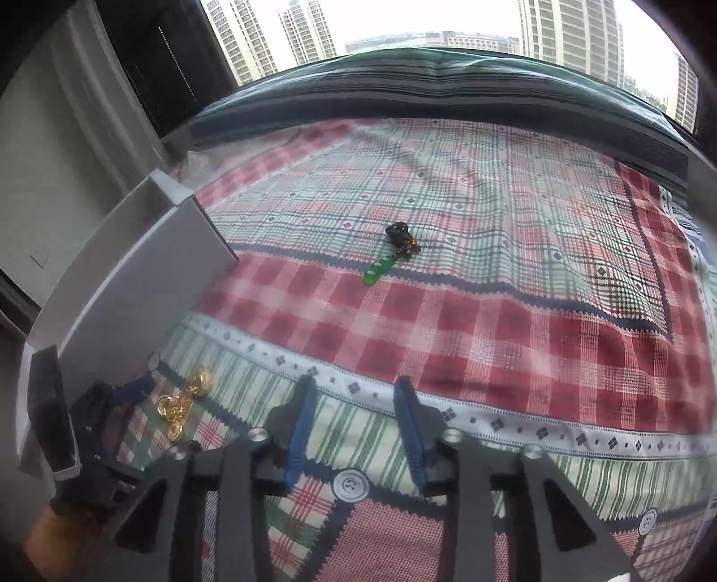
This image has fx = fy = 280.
(1) From where this photo was taken, how far away is the spot at pixel (403, 490)?
Solution: 5.3 inches.
(2) Report the depth value at the spot at pixel (295, 365).
Solution: 7.8 inches.
(3) Can you tell how far the spot at pixel (268, 507) is from the camera?
Solution: 5.6 inches.
(4) The spot at pixel (362, 291) vs the spot at pixel (549, 154): is the first one nearer the camera?
Solution: Yep.
(5) the spot at pixel (303, 78) or the spot at pixel (206, 292) nearer to camera
Solution: The spot at pixel (206, 292).
(6) Distance of the spot at pixel (549, 154) relative to the spot at pixel (206, 292)?
Solution: 19.0 inches.
(7) In the actual world, the spot at pixel (403, 490) is how far from the spot at pixel (268, 507)?
Solution: 3.6 inches.
